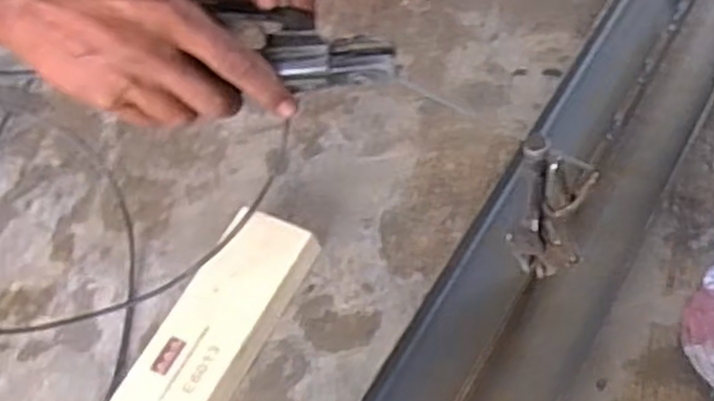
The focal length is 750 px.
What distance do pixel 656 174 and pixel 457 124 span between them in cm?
22.1

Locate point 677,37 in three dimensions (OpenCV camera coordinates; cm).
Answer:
(34.8, -18.0, 76.5)

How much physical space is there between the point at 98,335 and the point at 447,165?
0.366 m

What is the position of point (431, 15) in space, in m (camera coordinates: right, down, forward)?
(0.090, -0.215, 0.879)

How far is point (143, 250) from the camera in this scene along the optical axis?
0.822m

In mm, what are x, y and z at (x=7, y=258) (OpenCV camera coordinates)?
(-327, 58, 851)

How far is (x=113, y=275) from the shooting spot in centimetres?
82.0

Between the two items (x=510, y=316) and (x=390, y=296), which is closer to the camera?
(x=510, y=316)

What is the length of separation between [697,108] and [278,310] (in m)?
0.463

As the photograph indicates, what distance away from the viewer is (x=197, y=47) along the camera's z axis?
468 mm

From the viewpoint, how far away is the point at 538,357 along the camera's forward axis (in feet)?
2.144

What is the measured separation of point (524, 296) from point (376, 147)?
0.245m

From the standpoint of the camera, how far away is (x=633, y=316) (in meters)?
0.663

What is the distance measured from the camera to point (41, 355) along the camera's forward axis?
0.798 meters

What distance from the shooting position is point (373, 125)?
2.738 ft

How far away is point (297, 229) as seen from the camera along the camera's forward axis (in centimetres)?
75.9

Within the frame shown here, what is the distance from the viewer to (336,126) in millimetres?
843

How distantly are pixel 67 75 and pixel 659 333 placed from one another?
1.662 feet

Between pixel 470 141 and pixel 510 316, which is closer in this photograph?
pixel 510 316

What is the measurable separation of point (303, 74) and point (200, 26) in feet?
0.209
